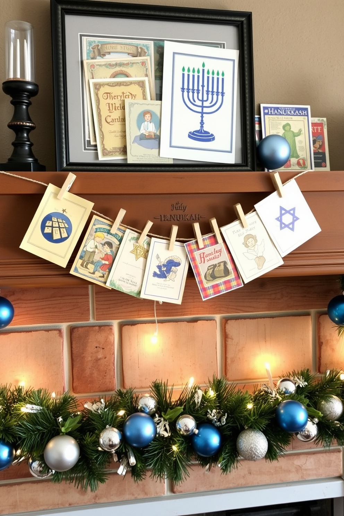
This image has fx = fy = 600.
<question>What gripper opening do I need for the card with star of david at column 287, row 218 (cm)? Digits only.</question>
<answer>9.7</answer>
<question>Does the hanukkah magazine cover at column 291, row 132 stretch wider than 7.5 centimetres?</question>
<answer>Yes.</answer>
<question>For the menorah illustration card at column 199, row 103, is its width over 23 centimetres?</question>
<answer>No.</answer>
